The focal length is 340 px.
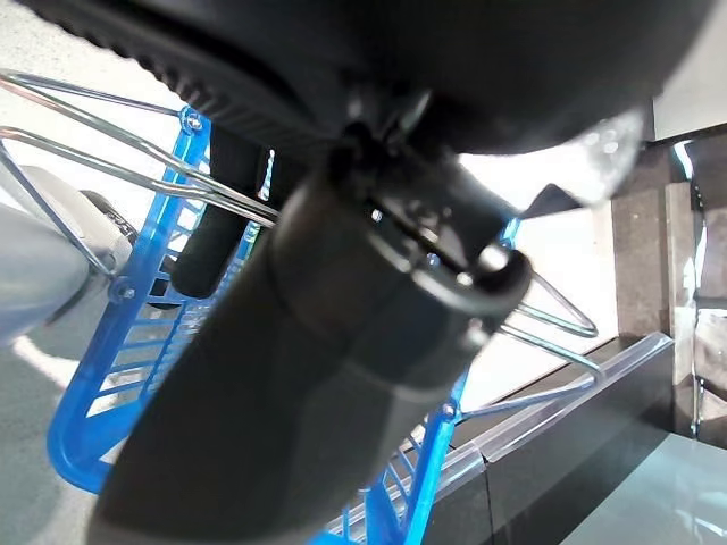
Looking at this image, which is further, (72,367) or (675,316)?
(675,316)

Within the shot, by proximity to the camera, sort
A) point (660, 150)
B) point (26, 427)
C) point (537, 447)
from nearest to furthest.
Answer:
point (26, 427) → point (537, 447) → point (660, 150)

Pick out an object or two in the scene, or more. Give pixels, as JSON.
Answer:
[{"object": "wire handle", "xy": [142, 178]}]

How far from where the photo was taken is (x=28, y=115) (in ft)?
1.308

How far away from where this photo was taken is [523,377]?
0.893 m

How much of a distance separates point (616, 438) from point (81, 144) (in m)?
1.225

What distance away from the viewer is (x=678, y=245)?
101.9 centimetres

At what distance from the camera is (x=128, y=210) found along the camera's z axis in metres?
0.464

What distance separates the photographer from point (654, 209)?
101.1 cm

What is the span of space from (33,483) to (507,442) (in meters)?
0.730

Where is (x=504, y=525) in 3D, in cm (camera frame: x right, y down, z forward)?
(26.7, 45.3, 65.5)

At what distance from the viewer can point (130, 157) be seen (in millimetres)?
464

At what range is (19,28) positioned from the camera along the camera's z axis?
1.283 feet

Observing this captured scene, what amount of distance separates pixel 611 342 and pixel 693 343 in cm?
27.3

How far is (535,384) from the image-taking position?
902 millimetres

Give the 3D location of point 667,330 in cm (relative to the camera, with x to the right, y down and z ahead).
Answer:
(92.3, 12.9, 104.0)

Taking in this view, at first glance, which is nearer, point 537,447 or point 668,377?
point 537,447

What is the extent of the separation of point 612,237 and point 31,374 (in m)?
1.428
